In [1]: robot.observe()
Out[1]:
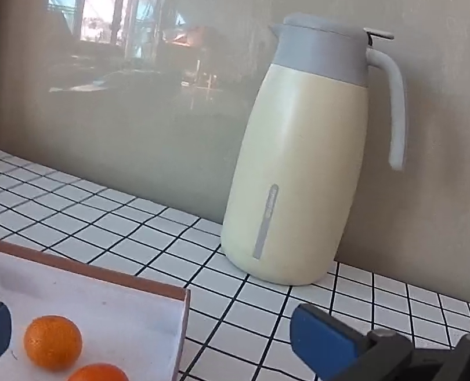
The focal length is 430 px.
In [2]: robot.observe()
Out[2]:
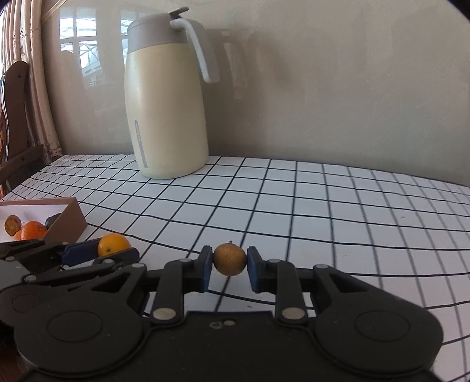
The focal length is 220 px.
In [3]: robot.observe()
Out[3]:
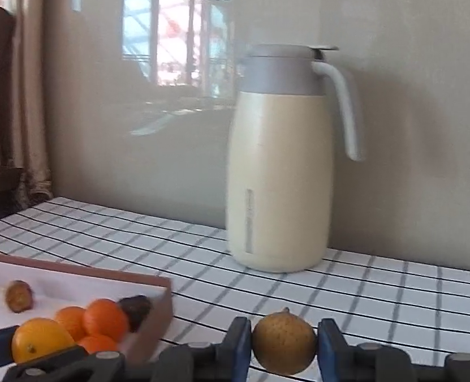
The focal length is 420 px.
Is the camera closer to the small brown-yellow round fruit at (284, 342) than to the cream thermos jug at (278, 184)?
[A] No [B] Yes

[B]

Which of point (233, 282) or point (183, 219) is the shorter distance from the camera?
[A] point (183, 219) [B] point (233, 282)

[B]

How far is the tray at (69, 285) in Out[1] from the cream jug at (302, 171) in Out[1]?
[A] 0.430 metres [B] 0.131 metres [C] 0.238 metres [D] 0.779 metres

[C]

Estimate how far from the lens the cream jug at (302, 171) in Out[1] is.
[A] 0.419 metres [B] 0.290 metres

[A]

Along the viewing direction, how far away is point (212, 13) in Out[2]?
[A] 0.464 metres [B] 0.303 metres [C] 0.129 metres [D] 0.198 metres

[B]

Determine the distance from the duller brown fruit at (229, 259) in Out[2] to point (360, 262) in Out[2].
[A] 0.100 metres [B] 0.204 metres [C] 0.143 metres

[C]

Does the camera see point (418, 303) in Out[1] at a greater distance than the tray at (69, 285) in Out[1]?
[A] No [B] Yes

[B]

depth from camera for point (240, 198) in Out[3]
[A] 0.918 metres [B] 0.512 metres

[B]

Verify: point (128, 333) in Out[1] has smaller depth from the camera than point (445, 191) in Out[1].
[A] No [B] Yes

[B]

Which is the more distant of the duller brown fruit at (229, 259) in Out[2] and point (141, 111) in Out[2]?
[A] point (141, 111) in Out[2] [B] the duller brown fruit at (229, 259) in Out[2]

[A]

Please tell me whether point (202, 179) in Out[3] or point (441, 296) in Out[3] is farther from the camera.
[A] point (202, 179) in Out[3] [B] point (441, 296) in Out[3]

[A]

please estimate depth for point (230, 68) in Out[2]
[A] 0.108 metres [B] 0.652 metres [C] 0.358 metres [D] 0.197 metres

[C]

